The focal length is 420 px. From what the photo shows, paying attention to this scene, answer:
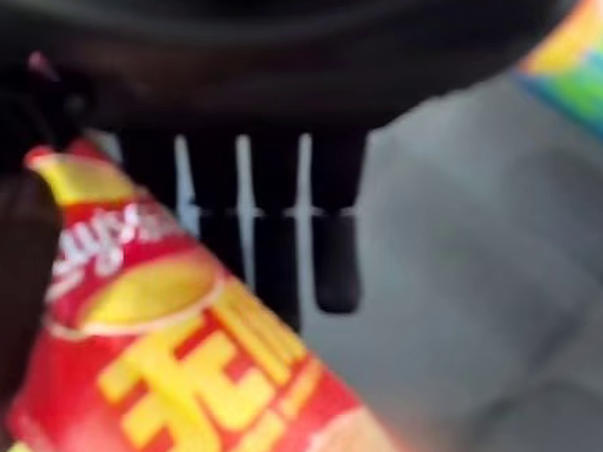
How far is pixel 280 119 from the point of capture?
74mm

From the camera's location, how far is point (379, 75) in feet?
0.201

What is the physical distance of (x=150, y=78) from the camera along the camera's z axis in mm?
59

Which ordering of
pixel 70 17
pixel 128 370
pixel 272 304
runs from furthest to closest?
pixel 272 304
pixel 128 370
pixel 70 17

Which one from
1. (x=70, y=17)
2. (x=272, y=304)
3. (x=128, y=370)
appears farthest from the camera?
(x=272, y=304)

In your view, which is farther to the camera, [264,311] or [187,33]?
[264,311]

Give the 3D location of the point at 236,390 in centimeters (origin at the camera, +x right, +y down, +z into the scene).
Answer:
(-1.1, 2.9, 7.2)

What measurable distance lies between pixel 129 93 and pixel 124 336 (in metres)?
0.041

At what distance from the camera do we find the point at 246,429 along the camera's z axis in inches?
2.72

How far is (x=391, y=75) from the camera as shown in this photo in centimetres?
6.2

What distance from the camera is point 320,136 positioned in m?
0.099

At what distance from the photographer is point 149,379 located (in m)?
0.069

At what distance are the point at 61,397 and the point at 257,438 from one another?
3.4 cm

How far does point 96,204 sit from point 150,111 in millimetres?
22

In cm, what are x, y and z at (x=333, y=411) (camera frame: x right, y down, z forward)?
(0.6, 3.4, 7.8)

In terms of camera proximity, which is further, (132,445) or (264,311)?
(264,311)

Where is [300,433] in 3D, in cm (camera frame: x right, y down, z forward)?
(0.0, 3.6, 7.2)

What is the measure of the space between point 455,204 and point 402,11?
11.89 inches

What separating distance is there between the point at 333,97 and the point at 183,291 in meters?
0.044

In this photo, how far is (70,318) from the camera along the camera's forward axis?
2.77 inches

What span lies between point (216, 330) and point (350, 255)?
5.5 centimetres

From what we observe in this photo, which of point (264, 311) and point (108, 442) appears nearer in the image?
point (108, 442)

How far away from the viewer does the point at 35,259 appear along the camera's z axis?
0.201 ft
